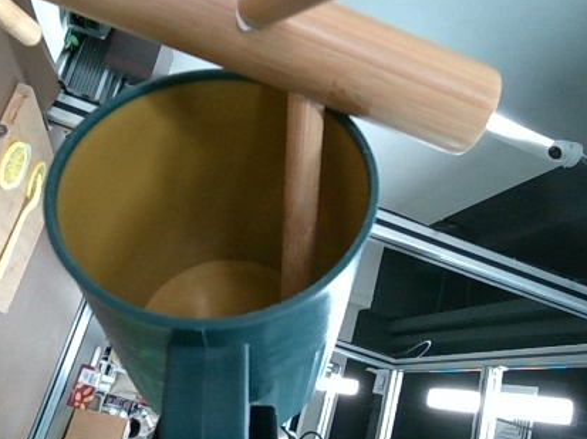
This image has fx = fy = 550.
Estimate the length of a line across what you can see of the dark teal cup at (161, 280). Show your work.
True size ≈ 7.1 cm
Edge pixels: (53, 245), (334, 338)
Apparent size = √((334 − 53)² + (338 − 245)²) = 296 px
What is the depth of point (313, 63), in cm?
13.6
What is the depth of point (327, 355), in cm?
15.3
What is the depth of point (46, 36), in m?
0.667
